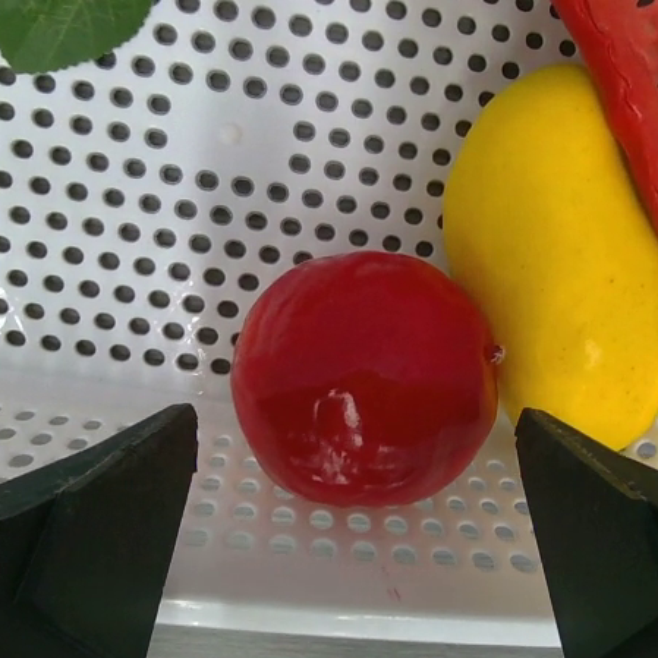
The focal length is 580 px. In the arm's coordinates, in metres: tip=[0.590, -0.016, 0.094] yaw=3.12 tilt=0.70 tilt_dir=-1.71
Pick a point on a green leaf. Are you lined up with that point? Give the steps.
Green leaf: pixel (41, 35)
Where the gripper would land, going straight down: (353, 420)
Error right in the image ≈ -0.091 m
Error up in the image ≈ 0.107 m
Image right, in the arm's axes = (cos(yaw), sin(yaw)) = (cos(3.12), sin(3.12)) = (-1.000, 0.022)
Image up, in the arm's axes = (-sin(yaw), cos(yaw)) = (-0.022, -1.000)
Move = error right × image right + error up × image up = -0.091 × (-1.000, 0.022) + 0.107 × (-0.022, -1.000) = (0.089, -0.109) m
New position = tip + move = (0.590, -0.016) + (0.089, -0.109) = (0.679, -0.125) m
Length of the move = √(0.089² + (-0.109)²) = 0.141 m
Lined up (within 0.02 m)? 0.141 ≥ 0.02, so no
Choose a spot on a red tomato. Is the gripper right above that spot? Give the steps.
Red tomato: pixel (367, 402)
Where the gripper would land, going straight down: (353, 420)
Error right in the image ≈ 0.003 m
Error up in the image ≈ 0.006 m
Image right, in the arm's axes = (cos(yaw), sin(yaw)) = (cos(3.12), sin(3.12)) = (-1.000, 0.022)
Image up, in the arm's axes = (-sin(yaw), cos(yaw)) = (-0.022, -1.000)
Move = error right × image right + error up × image up = 0.003 × (-1.000, 0.022) + 0.006 × (-0.022, -1.000) = (-0.003, -0.006) m
New position = tip + move = (0.590, -0.016) + (-0.003, -0.006) = (0.587, -0.022) m
Length of the move = √((-0.003)² + (-0.006)²) = 0.007 m
Lined up (within 0.02 m)? 0.007 < 0.02, so yes
